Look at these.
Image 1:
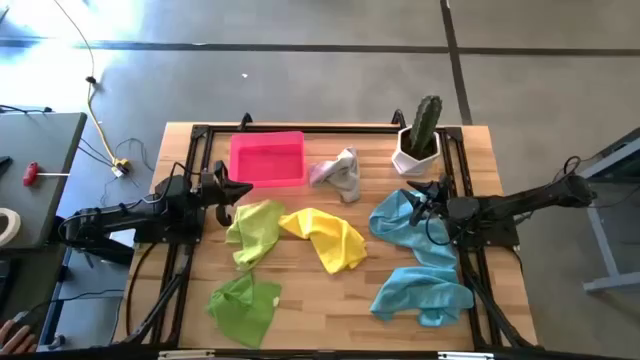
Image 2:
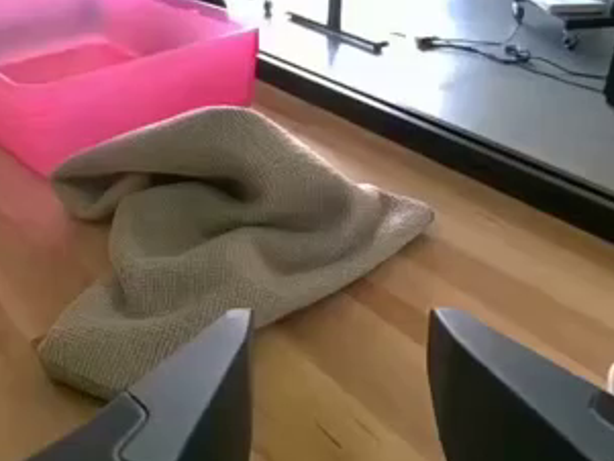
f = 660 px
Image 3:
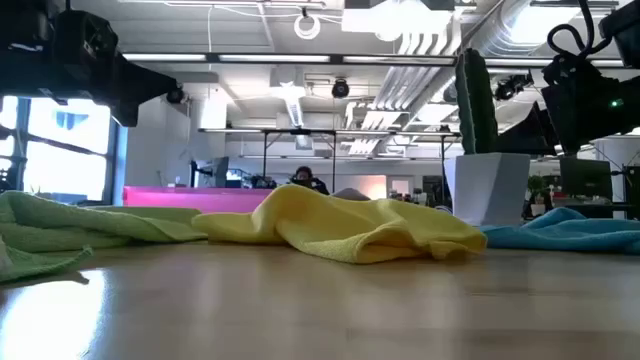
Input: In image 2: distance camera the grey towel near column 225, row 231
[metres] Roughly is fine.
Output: 0.3 m
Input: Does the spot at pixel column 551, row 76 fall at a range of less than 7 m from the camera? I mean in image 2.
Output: yes
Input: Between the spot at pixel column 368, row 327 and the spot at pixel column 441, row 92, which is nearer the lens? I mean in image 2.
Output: the spot at pixel column 368, row 327
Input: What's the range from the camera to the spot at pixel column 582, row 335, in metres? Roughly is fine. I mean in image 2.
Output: 0.3 m
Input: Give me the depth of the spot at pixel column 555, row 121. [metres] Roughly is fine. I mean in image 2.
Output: 2.6 m
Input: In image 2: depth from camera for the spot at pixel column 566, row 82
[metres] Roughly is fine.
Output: 2.9 m
